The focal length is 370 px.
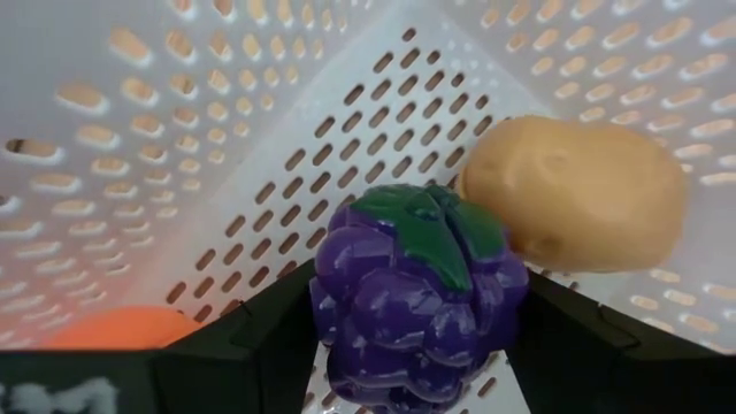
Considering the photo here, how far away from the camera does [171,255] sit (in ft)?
0.403

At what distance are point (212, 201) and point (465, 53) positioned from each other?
0.098m

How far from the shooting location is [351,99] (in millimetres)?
124

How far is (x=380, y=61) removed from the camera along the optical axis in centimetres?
12.4

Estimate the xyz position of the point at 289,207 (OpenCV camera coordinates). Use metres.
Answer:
(-0.026, 0.000, 0.122)

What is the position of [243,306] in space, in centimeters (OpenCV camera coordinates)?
(-2.5, 1.9, 7.2)

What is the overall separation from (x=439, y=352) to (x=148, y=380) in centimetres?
4.8

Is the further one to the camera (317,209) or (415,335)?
(317,209)

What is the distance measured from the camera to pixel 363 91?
0.403ft

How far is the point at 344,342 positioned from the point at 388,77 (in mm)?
87

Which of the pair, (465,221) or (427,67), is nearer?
(465,221)

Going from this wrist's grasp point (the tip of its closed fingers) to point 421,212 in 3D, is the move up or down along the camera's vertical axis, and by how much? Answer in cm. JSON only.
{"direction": "up", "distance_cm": 1.8}

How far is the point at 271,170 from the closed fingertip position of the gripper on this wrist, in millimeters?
54

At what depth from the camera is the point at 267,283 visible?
0.403 feet

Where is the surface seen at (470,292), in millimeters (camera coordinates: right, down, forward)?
(19, 16, 71)

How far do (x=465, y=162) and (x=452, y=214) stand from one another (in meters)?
0.051

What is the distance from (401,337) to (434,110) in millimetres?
83

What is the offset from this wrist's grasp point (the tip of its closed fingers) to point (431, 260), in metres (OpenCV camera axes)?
(0.001, -0.009, -0.038)

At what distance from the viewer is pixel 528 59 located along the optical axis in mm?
122

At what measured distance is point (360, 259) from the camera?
74 mm

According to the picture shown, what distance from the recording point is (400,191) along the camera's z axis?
0.287ft

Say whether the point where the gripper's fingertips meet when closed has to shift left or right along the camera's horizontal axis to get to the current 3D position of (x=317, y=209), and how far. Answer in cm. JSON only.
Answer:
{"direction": "left", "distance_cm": 2.8}

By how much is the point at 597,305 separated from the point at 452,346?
0.031m

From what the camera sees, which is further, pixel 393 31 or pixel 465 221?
pixel 393 31

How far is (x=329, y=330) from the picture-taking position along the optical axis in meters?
0.075
